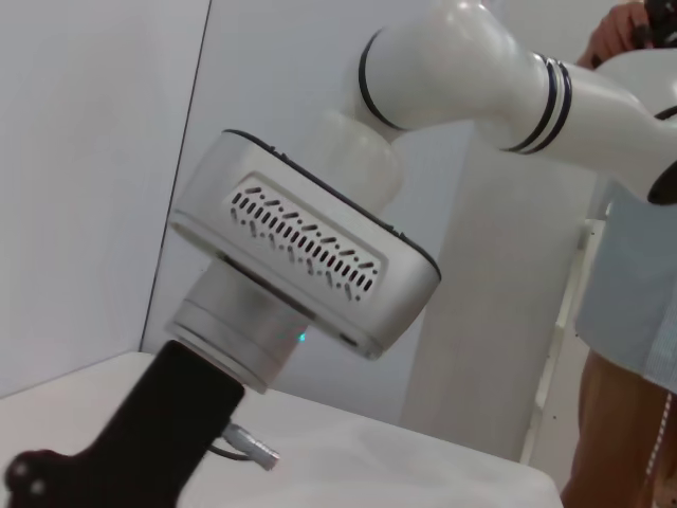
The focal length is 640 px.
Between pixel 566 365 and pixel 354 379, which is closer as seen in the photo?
pixel 354 379

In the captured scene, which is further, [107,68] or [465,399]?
[465,399]

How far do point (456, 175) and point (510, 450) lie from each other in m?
1.218

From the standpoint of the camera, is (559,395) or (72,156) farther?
(559,395)

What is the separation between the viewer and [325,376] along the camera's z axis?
90.5 centimetres

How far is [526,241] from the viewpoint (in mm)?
1791

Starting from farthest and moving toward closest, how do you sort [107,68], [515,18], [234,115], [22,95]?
[515,18], [234,115], [107,68], [22,95]

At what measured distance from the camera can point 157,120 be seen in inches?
31.91

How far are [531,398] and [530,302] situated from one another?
279 millimetres

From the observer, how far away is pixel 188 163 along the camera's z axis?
0.890 metres

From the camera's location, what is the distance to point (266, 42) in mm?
874

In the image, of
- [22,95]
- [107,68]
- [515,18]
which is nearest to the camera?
[22,95]

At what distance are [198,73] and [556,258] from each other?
124.4 cm

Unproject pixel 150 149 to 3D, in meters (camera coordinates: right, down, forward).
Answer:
(-0.227, -0.136, 0.813)

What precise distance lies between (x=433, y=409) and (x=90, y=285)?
4.210 ft

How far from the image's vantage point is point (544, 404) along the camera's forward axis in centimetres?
183.7

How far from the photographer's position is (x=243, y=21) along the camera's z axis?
872 millimetres

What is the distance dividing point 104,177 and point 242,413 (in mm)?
313

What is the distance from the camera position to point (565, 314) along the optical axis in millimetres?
1794

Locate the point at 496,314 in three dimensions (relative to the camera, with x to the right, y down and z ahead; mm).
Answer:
(464, 160, 1812)

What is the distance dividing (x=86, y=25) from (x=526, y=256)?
55.68 inches

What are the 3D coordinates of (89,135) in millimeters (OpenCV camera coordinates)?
(-255, -129, 684)

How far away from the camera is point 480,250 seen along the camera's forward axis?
1797 millimetres
